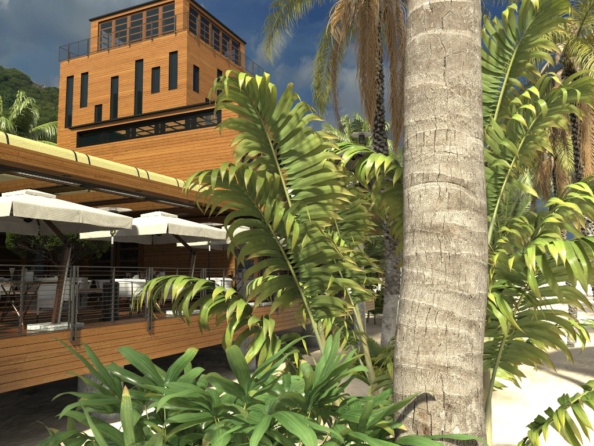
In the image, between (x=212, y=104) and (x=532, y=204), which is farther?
(x=532, y=204)

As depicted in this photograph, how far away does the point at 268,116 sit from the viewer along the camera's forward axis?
12.0 feet

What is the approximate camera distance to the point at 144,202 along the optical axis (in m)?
16.8

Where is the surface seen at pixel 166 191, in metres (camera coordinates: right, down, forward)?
(-3.47, -0.58, 13.66)

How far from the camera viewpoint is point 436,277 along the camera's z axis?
2.32 m

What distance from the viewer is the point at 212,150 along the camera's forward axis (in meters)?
18.4

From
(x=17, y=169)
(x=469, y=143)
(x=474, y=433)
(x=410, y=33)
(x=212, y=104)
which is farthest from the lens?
(x=212, y=104)

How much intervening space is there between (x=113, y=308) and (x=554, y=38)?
36.7 feet

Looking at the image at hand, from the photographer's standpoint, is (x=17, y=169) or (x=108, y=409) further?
(x=17, y=169)

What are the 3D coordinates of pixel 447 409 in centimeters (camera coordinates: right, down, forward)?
(65, 84, 222)

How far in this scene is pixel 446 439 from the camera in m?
2.19

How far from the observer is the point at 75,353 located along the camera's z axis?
7.81ft

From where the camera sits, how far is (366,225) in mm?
6250

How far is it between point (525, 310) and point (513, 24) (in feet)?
7.53

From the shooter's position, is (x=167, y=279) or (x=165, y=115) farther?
(x=165, y=115)

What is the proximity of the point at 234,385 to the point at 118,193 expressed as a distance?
1190 cm

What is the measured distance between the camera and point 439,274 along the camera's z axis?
2315 millimetres

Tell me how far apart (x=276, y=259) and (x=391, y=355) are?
2.85 meters

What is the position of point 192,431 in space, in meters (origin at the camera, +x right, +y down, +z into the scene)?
(-0.59, 1.22, 2.89)

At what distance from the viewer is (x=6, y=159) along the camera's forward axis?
9.50 meters

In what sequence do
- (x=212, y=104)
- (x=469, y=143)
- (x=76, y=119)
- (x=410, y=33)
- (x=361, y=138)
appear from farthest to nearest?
(x=76, y=119) → (x=212, y=104) → (x=361, y=138) → (x=410, y=33) → (x=469, y=143)

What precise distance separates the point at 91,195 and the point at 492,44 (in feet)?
42.4

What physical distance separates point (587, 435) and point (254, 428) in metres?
2.53
